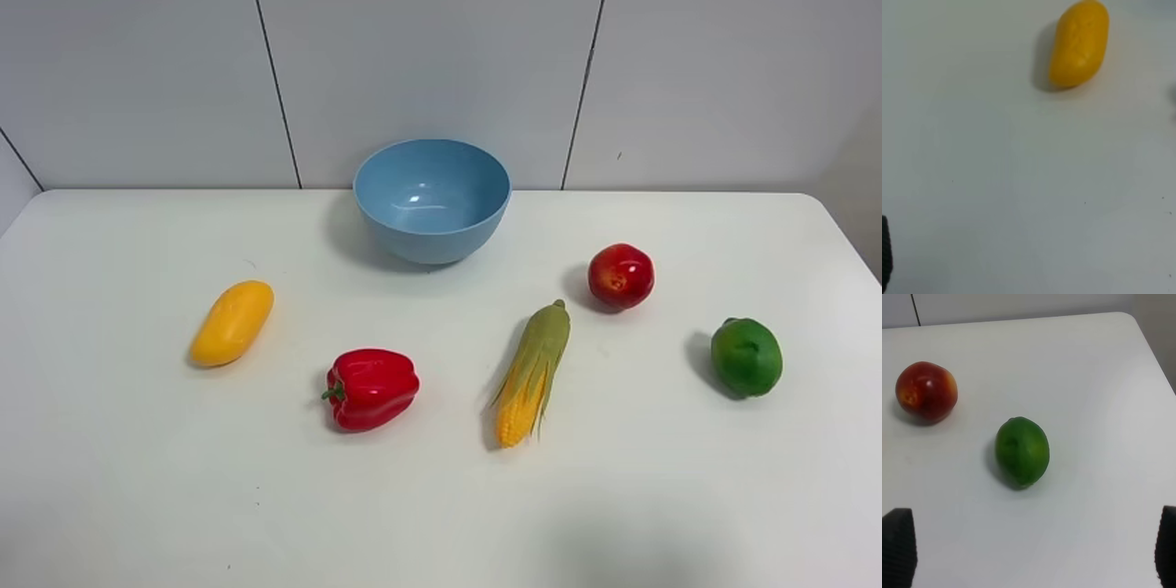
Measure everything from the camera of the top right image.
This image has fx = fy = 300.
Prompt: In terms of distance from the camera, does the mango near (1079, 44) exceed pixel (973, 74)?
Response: no

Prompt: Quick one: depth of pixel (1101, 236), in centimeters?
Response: 31.9

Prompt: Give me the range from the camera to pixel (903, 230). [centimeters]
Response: 33.4

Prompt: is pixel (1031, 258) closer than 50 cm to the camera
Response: yes

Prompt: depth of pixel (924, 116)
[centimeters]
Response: 40.7

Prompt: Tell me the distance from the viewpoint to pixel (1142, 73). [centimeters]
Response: 41.8

